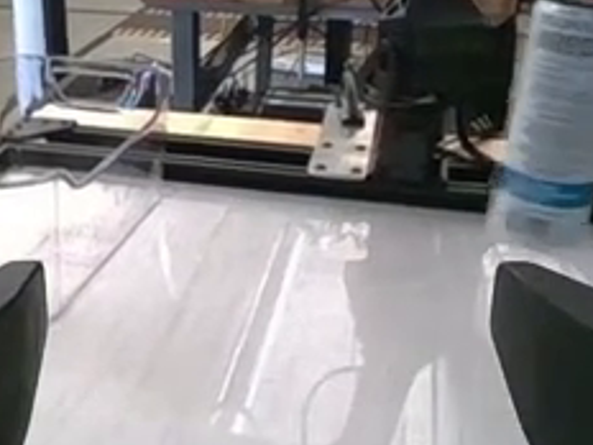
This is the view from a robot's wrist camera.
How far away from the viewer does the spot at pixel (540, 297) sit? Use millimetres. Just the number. 99
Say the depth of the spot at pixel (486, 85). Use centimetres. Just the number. 66.9
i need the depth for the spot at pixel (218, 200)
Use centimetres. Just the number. 71.0
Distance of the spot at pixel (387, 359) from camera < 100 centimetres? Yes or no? yes
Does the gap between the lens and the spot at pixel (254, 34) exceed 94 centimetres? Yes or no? yes
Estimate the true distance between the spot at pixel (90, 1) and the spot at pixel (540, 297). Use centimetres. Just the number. 407.4
